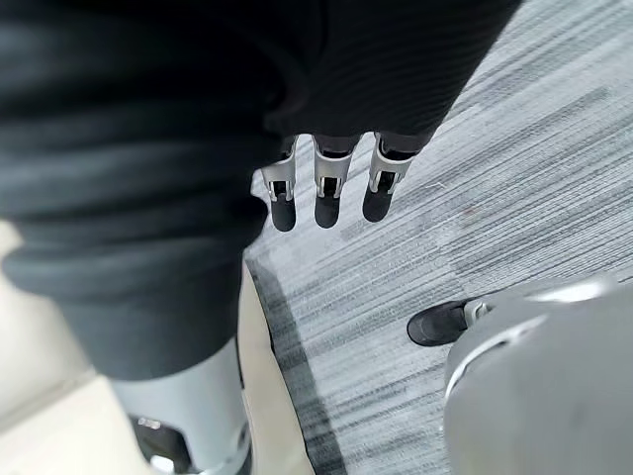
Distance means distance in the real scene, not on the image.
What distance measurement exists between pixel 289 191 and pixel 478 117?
0.569m

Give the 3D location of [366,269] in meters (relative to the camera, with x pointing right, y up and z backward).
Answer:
(0.116, -0.041, -0.604)

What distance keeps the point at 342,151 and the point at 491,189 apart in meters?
0.505

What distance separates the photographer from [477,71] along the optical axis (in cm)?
58.2

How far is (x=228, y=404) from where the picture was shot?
0.068 meters

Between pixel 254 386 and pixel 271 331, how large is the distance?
16.0cm

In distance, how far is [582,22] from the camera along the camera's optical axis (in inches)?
20.54

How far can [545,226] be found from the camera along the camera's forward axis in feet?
1.641

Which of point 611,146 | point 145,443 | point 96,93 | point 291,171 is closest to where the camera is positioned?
point 96,93

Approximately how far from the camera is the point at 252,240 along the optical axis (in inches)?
2.52

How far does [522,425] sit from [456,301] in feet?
1.458

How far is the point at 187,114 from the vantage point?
0.044 meters

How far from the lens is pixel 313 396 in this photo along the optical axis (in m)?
0.610

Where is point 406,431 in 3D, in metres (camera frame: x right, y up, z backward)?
(0.175, -0.326, -0.535)

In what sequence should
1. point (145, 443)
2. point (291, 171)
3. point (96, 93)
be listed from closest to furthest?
point (96, 93)
point (145, 443)
point (291, 171)

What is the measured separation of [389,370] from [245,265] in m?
0.389

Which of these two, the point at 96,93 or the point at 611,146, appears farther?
the point at 611,146

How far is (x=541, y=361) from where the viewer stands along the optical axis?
131 mm

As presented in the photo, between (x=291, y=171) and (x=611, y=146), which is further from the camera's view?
(x=611, y=146)

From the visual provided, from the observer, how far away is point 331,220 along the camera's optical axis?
0.203 metres

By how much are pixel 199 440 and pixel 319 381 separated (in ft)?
1.940

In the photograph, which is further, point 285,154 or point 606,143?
point 606,143

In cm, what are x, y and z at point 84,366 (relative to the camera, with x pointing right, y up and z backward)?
(-22.9, -12.0, -30.5)
